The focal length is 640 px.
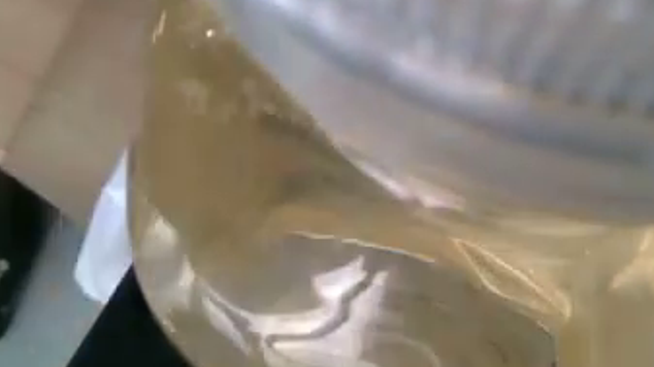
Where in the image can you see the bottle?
(528,193)

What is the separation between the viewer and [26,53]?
0.98 m

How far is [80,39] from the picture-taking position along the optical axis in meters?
1.00

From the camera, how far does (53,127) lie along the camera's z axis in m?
0.94

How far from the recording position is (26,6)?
965 mm

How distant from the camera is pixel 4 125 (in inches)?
39.14

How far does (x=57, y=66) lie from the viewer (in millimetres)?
1007

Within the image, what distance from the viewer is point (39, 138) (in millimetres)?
954

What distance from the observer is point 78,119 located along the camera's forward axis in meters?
0.91
